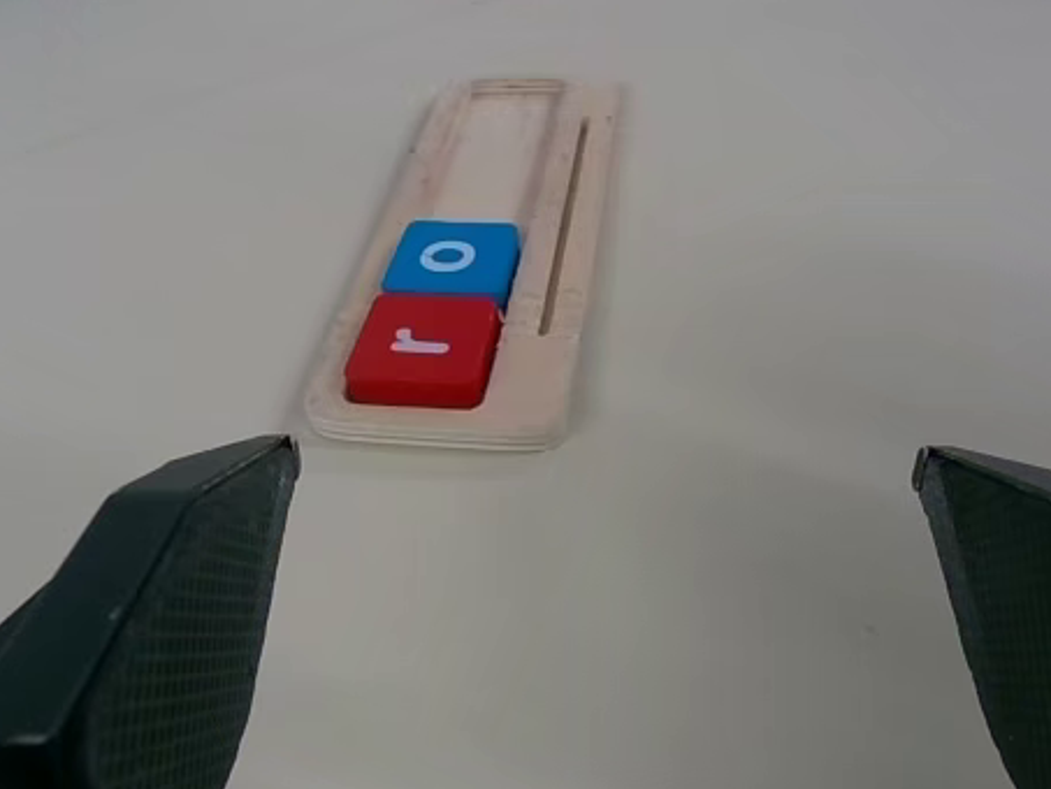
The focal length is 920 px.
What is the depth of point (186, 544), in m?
0.071
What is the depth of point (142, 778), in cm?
6.5
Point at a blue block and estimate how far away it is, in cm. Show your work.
Position in the image: (444, 256)
Endpoints: (397, 250), (514, 266)
Apparent size = sqrt((514 - 397)^2 + (266 - 250)^2) = 118 px
Physical size ≈ 3.3 cm
Distance = focal length * physical size / apparent size = 920 * 3.3 / 118 = 25.7 cm
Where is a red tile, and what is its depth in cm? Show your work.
Position in the image: (423, 349)
Endpoints: (357, 346), (493, 354)
Apparent size = sqrt((493 - 357)^2 + (354 - 346)^2) = 136 px
Physical size ≈ 3.4 cm
Distance = focal length * physical size / apparent size = 920 * 3.4 / 136 = 23.0 cm
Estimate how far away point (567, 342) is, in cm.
23.0
